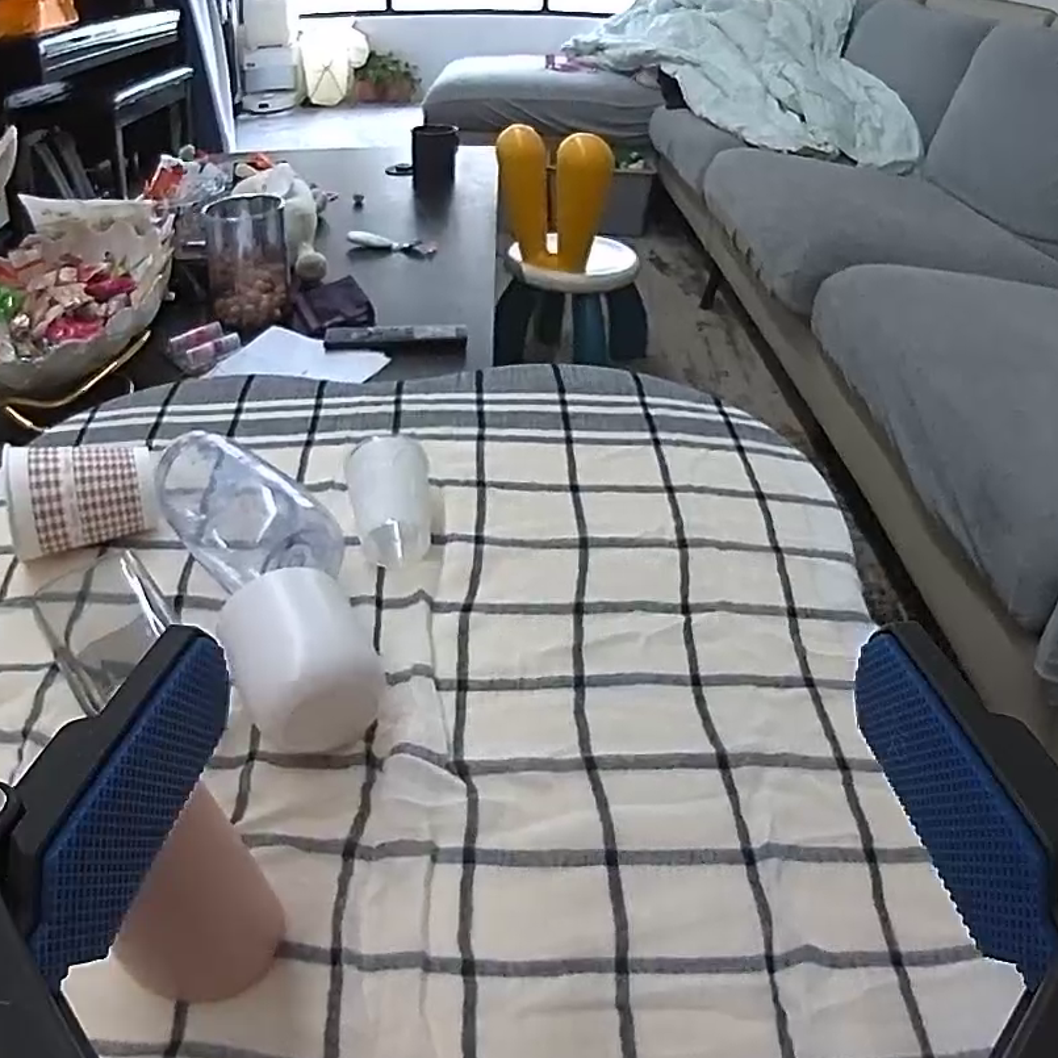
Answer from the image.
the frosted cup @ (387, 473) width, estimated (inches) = 1.8
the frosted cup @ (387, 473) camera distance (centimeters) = 46.7
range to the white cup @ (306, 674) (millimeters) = 326
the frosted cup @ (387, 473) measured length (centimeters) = 7.8
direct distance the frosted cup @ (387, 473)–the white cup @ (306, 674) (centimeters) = 16.1
